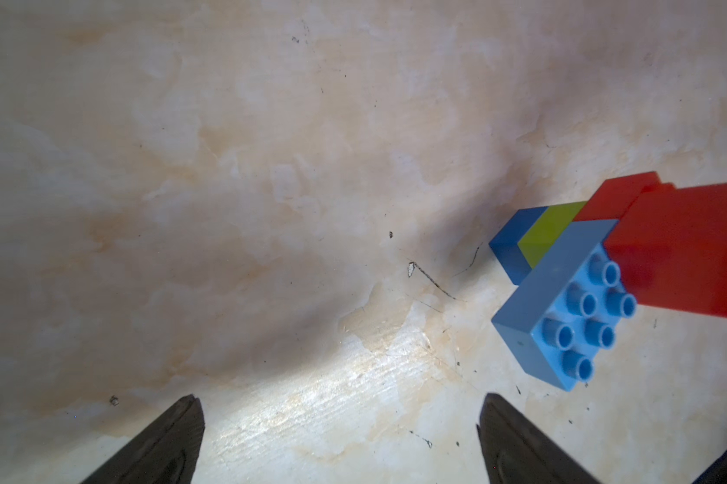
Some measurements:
Which way is the red lego brick at (679, 241) from the fingertips, left or right, and how far, in m? Answer in JSON. Positive means right.
=> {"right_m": 0.120}
How far off are the gripper fingertips from the blue brick at (572, 299), in m? Answer in JSON.
=> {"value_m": 0.098}
For the fingertips to meet the green lego brick at (540, 237), what sideways, vertical and forward/back shift is required, in m? Answer in JSON. Use signs: + is right and up and forward.
=> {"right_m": 0.105, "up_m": 0.025, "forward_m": 0.075}
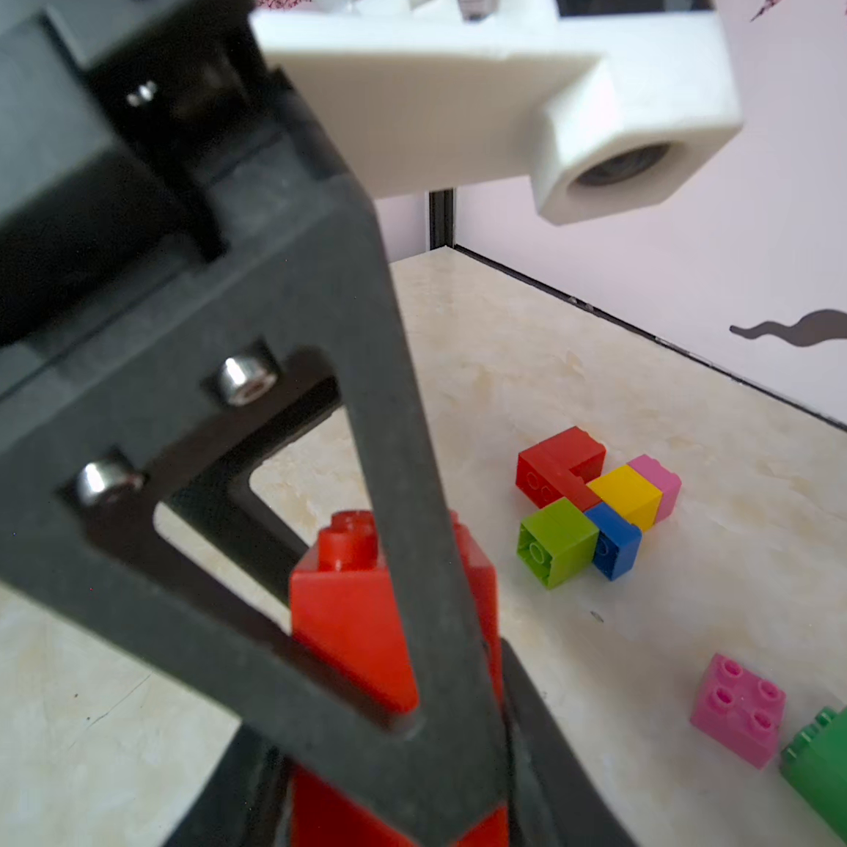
Which way is the pink brick at (741, 702) from the fingertips, left or right, and how far, in m? Answer in JSON. Use signs: + is right.
=> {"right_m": 0.168}
How far off are the gripper fingertips from the green brick at (559, 530), in m? Answer in JSON.
=> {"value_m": 0.243}
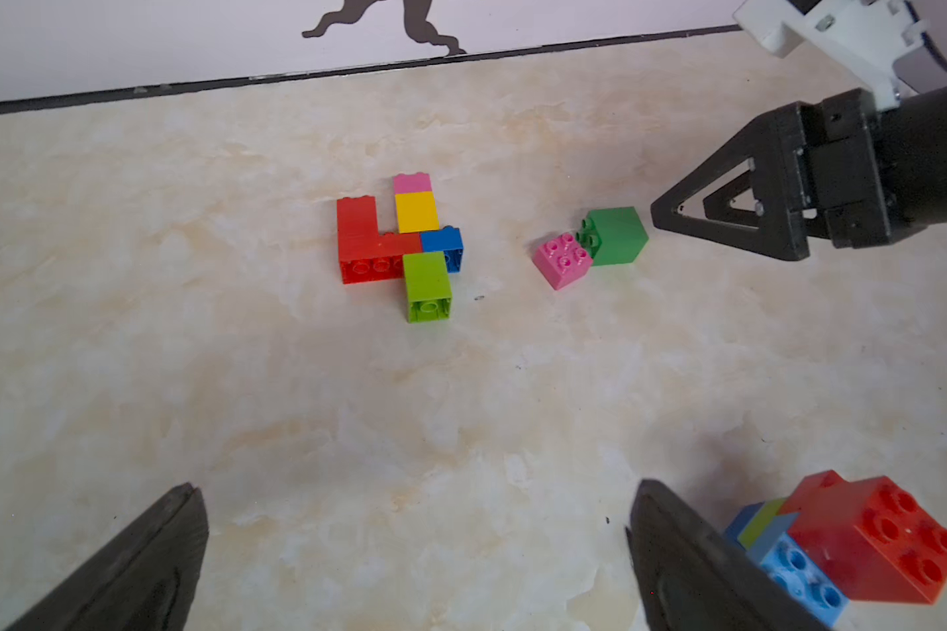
Which way is the pink brick at (562, 261) from the fingertips, left or right, and how far, in m? Answer in JSON. Count right as positive.
=> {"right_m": 0.118}
How far off are the gripper fingertips from the blue brick at (438, 241), in m? Answer in JSON.
=> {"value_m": 0.254}
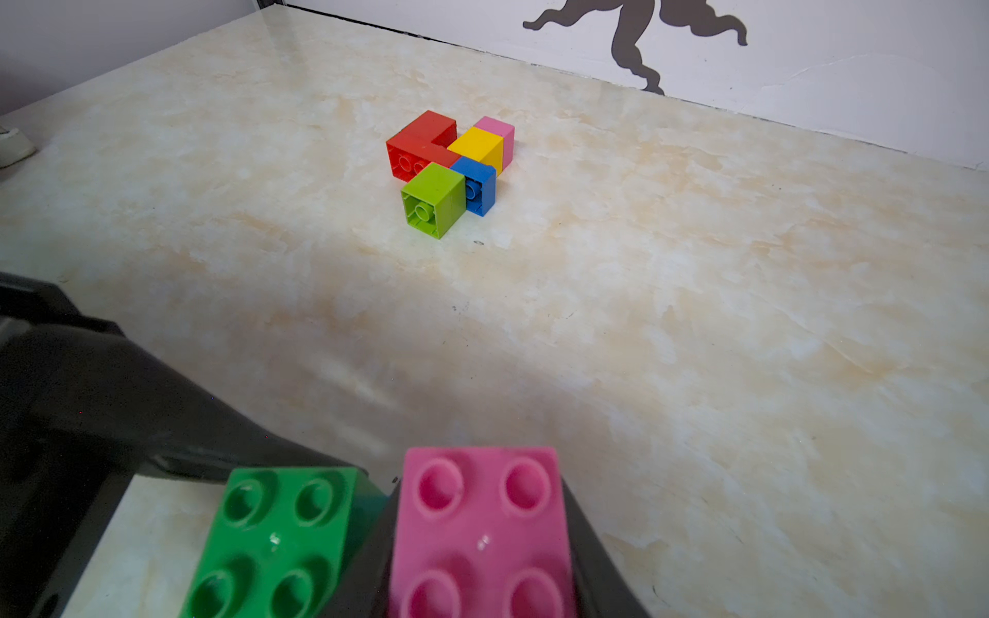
Which way is the green brick at (434, 198) from the fingertips, left or right, and how far, in m? Answer in JSON. Use signs: + is right.
=> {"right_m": -0.036}
How far off are the gripper fingertips from the pink end brick at (482, 544), in m? Answer in JSON.
=> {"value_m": 0.035}
